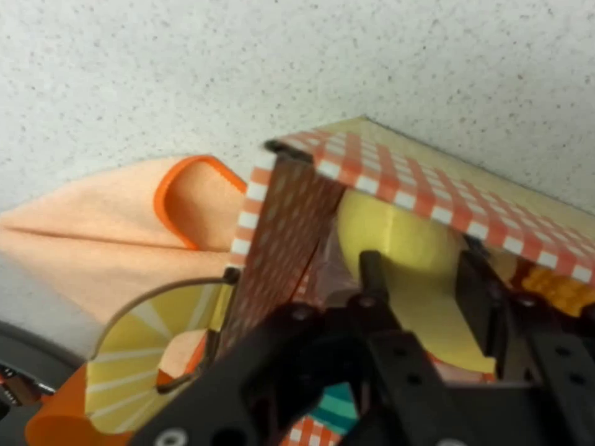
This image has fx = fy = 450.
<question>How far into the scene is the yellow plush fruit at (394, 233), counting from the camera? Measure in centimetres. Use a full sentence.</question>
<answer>The range from the camera to the yellow plush fruit at (394, 233) is 15.9 centimetres.</answer>
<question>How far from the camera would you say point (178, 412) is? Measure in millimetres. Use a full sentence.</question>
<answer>Looking through the camera, point (178, 412) is about 88 millimetres away.</answer>
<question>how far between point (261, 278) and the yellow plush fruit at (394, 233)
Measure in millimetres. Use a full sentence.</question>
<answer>The distance separating point (261, 278) and the yellow plush fruit at (394, 233) is roughly 51 millimetres.</answer>
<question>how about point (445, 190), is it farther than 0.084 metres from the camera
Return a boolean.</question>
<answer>True</answer>
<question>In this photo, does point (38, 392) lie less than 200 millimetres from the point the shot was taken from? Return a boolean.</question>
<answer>False</answer>
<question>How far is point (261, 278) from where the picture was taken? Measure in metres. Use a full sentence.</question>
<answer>The camera is separated from point (261, 278) by 0.169 metres.</answer>
